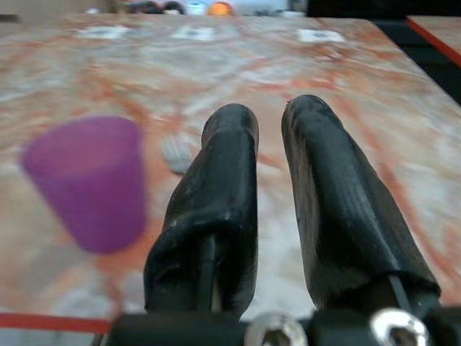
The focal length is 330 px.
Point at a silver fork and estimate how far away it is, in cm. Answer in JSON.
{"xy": [176, 150], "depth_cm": 35.9}
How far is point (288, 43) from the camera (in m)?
0.719
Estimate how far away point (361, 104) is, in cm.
46.8
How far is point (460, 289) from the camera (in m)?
0.228
